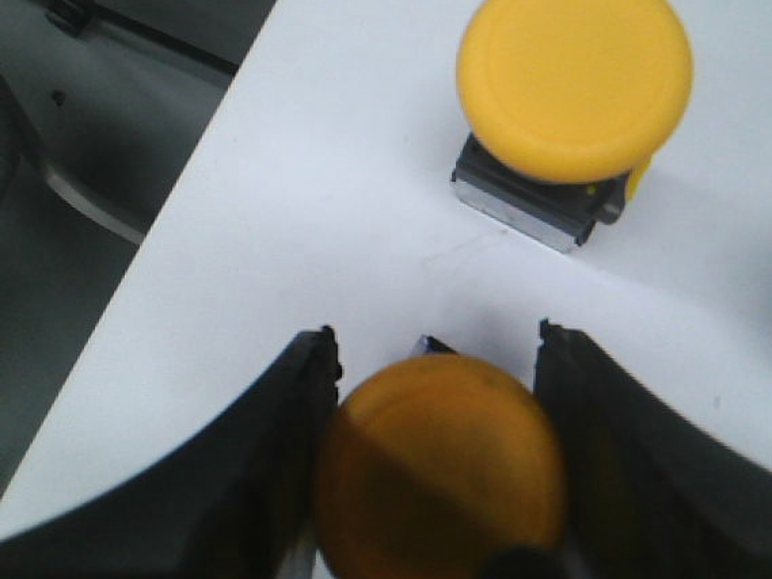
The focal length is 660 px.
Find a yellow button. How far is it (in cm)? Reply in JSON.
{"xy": [577, 69], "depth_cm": 10.8}
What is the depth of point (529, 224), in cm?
16.5
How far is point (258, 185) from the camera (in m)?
0.187
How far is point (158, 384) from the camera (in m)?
0.177
